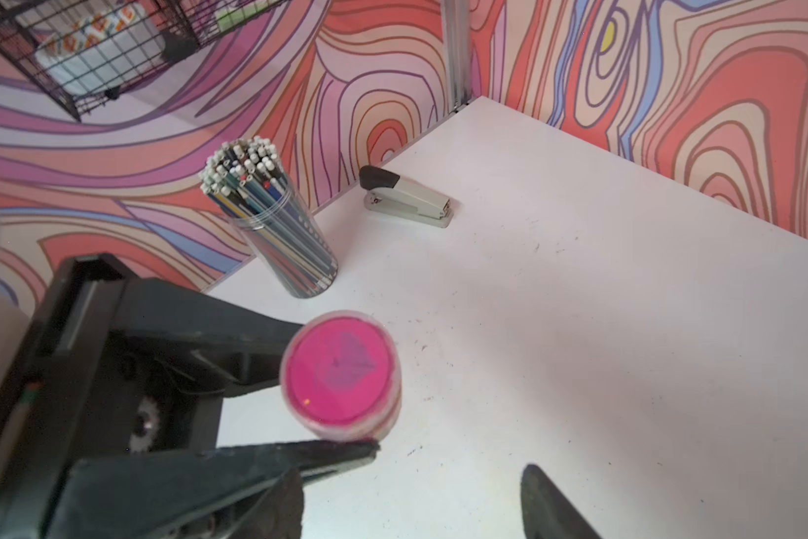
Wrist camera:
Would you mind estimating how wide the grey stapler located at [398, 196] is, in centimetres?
5.5 centimetres.

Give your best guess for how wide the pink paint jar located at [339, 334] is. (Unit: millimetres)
34 millimetres.

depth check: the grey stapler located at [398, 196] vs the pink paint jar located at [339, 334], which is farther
The grey stapler.

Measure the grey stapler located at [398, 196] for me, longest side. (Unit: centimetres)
14.2 centimetres.

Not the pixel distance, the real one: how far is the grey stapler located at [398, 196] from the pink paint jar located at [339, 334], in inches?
16.7 inches.

